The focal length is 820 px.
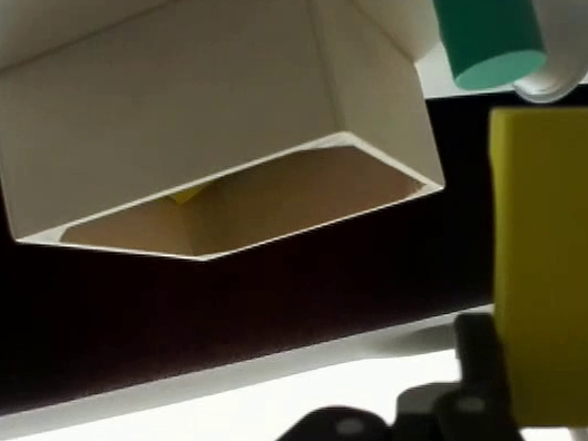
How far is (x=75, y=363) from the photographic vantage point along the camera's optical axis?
0.88 meters

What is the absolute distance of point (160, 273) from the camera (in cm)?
91.5

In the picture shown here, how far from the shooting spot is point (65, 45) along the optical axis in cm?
31.1

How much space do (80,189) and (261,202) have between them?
0.12 meters

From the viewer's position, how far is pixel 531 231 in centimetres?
14.2

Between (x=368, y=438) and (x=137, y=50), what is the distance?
214 mm

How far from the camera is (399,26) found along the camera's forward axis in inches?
13.75

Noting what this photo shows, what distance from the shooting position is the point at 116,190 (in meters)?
0.29

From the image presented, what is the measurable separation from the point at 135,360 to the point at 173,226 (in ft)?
1.76

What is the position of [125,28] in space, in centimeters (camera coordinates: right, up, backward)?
(-5.7, 6.6, -30.1)

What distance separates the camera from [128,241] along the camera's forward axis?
1.194ft

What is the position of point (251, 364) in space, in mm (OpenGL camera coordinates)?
(-50, -172, -981)

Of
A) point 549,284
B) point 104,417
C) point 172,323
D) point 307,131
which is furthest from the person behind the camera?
point 104,417

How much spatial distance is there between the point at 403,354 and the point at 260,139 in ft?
3.16

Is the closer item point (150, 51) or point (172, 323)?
point (150, 51)

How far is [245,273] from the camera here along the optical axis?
0.95 meters

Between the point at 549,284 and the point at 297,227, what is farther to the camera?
the point at 297,227
